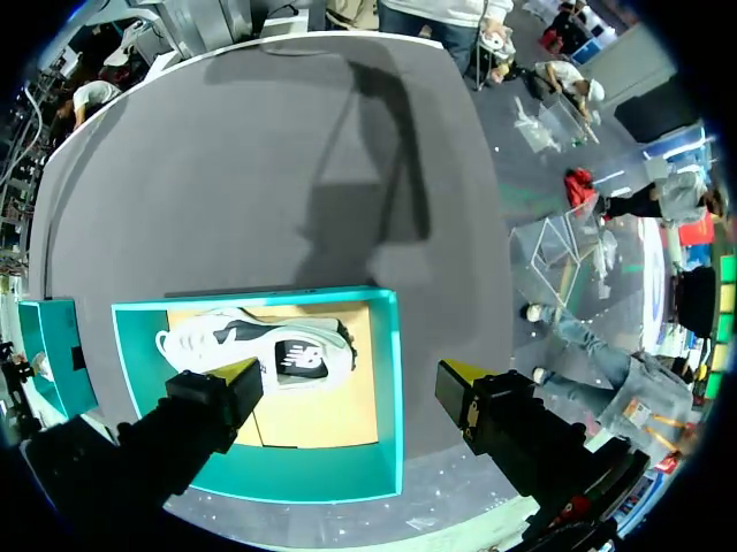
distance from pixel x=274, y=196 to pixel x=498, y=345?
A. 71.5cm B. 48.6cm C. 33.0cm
B

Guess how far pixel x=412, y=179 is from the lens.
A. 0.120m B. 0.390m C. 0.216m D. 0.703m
B

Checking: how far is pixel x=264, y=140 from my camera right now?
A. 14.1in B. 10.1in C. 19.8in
A

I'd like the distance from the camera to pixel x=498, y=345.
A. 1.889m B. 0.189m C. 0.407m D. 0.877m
C

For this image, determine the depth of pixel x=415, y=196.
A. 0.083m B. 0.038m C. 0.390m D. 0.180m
C

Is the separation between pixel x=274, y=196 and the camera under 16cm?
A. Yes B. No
B

